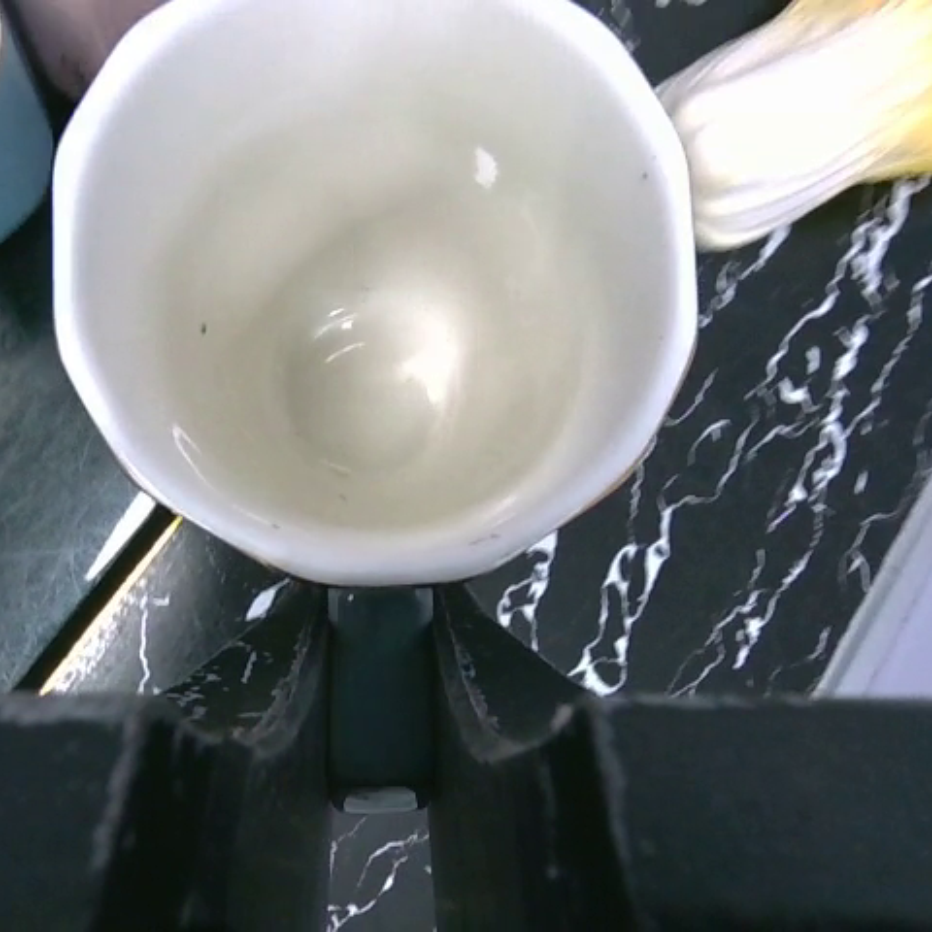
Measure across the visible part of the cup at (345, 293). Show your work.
True size ≈ 8.1 cm
Endpoints: (55, 293), (694, 293)
Size in pixels = 694 - 55 = 639 px
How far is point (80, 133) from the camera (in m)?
0.091
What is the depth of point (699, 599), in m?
0.369
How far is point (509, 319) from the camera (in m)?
0.140
